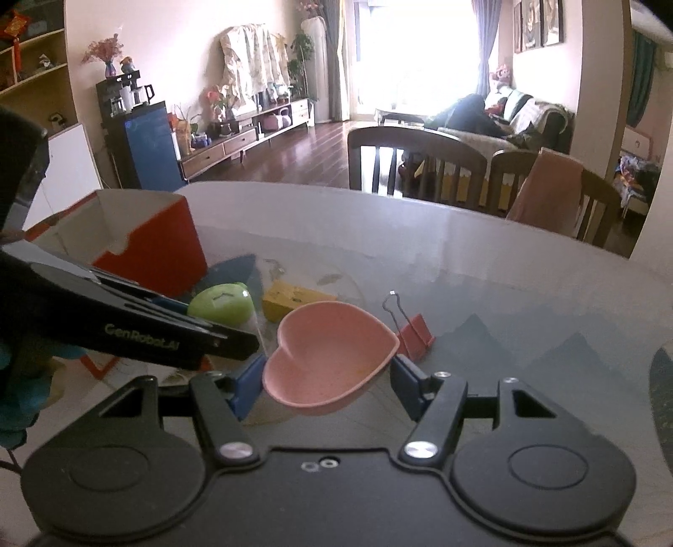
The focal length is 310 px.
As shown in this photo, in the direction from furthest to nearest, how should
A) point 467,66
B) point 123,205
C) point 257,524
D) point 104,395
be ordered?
point 467,66, point 123,205, point 104,395, point 257,524

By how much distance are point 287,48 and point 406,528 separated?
4.718m

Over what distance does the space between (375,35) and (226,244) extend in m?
4.756

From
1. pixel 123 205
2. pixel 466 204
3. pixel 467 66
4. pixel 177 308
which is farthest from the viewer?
pixel 467 66

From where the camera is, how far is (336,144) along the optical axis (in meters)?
3.344

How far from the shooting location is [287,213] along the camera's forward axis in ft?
1.597

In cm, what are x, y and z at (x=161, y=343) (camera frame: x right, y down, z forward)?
(-6.8, 2.2, 11.1)

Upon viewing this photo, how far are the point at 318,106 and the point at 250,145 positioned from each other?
1822 millimetres

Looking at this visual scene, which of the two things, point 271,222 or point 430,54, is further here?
point 430,54

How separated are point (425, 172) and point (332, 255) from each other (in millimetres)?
1534

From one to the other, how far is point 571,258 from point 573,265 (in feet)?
0.068

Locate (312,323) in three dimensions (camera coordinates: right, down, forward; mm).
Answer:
(-9, 17, 151)

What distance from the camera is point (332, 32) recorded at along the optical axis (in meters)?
3.424

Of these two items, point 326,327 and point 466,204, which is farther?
point 466,204

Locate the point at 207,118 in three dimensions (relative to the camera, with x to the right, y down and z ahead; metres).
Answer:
(-1.269, -1.761, 2.704)

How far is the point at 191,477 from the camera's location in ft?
0.153

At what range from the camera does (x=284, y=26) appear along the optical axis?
3137 millimetres

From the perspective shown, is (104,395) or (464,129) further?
(464,129)

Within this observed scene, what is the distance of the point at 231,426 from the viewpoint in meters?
0.064

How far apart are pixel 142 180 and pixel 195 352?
2.363 metres

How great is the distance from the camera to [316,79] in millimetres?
3810

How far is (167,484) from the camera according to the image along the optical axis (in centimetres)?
4.4

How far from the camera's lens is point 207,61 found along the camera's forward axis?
94.22 inches
